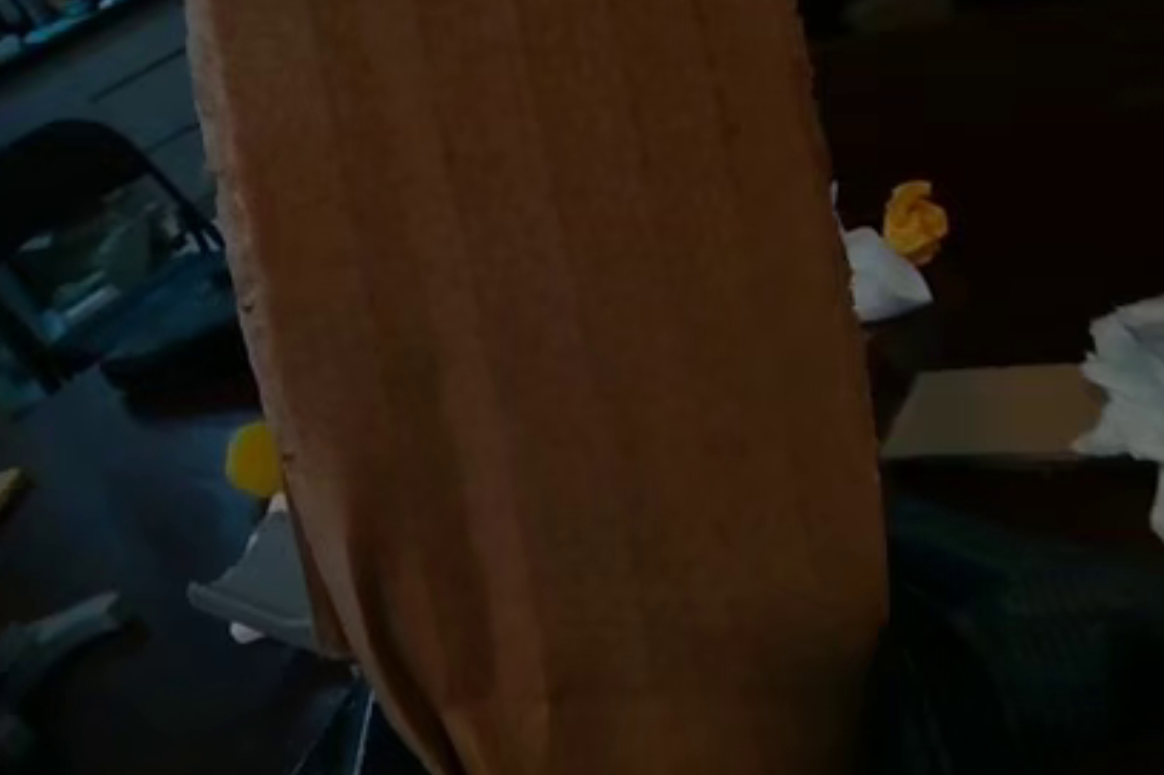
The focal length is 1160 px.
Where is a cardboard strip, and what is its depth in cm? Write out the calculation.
Position in the image: (527, 413)
Endpoints: (289, 473), (862, 364)
Size in the image = √((862 − 289)² + (473 − 364)²) = 583 px
Actual size ≈ 3.9 cm
Distance from the camera = focal length × actual size ÷ size in the image = 1160 × 3.9 ÷ 583 = 7.8 cm
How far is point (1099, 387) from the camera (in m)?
0.29
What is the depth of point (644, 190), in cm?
7.5
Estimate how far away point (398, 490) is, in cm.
7.2
